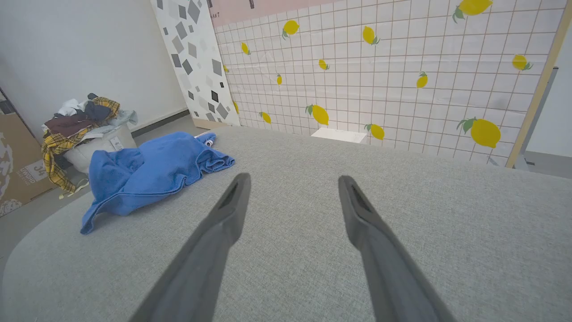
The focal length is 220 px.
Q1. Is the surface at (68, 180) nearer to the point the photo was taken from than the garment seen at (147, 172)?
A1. no

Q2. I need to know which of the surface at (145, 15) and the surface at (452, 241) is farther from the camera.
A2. the surface at (145, 15)

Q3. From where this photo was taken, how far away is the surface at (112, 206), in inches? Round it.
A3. 12 inches

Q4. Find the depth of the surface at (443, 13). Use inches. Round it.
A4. 23 inches

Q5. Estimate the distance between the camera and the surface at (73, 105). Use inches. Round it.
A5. 44 inches

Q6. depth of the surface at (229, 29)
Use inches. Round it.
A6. 41 inches

